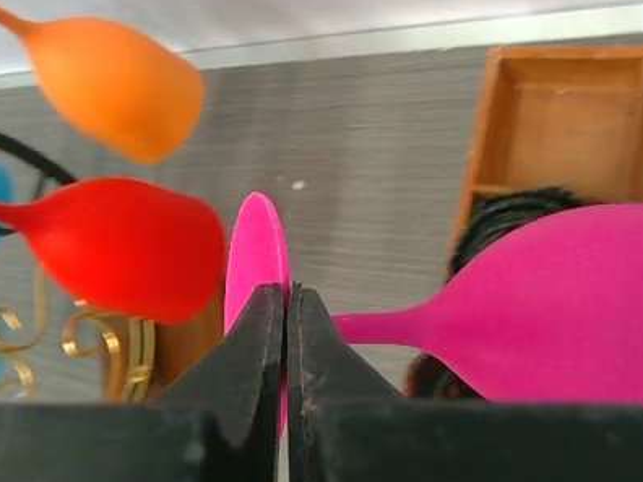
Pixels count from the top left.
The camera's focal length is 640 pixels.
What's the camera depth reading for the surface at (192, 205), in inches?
15.1

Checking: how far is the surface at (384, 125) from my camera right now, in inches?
18.5

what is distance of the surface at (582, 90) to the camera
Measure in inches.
15.7

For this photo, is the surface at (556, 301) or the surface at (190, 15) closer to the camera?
surface at (556, 301)

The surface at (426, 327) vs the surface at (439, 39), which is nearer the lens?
surface at (426, 327)

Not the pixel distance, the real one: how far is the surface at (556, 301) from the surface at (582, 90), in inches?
10.1

